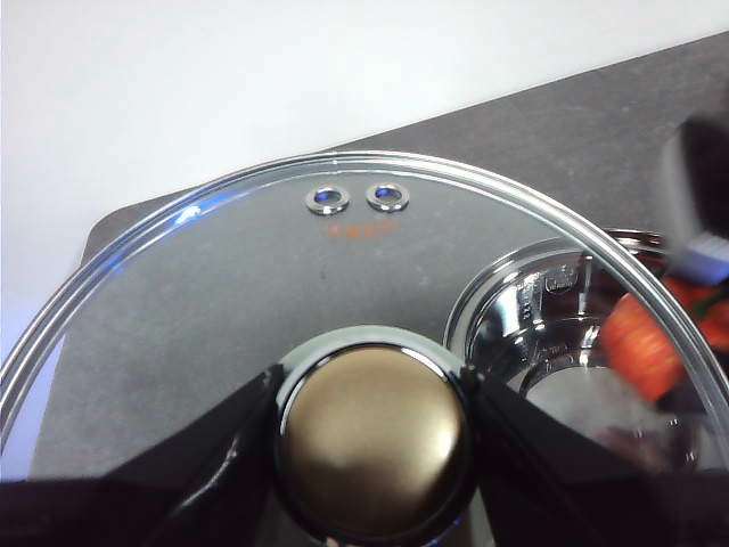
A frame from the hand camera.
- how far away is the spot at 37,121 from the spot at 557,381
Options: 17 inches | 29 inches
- 29 inches
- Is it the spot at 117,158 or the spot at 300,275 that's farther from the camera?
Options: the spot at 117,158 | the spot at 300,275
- the spot at 117,158
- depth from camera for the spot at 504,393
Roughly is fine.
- 4 inches
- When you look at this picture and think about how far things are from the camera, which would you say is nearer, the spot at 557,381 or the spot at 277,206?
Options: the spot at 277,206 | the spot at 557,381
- the spot at 557,381
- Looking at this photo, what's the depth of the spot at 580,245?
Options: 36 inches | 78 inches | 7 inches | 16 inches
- 7 inches
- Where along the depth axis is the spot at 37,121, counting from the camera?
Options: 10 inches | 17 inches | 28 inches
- 28 inches
